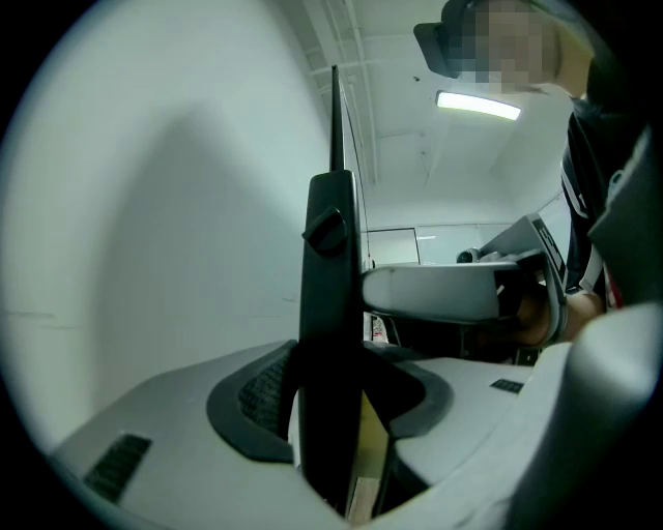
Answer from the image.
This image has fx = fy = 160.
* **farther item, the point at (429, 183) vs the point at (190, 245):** The point at (429, 183)
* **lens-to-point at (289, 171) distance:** 65.3 cm
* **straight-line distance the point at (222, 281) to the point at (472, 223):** 320.8 cm
